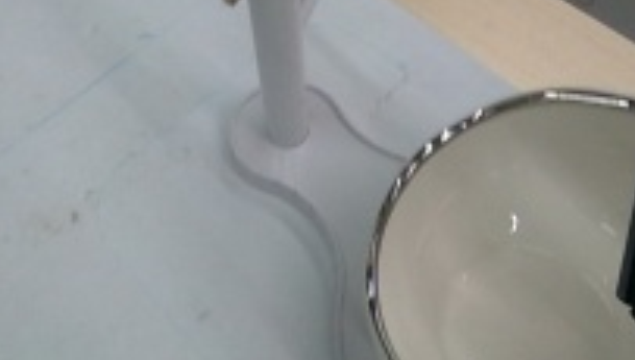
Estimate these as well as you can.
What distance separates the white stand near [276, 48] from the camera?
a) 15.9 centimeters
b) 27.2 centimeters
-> b
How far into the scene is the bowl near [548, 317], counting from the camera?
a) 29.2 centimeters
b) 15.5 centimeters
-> a
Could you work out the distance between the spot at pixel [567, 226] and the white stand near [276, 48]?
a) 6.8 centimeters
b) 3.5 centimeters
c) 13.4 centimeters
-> c
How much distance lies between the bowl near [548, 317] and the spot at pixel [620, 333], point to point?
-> 2.5 centimeters
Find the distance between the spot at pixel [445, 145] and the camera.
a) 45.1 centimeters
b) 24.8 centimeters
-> b
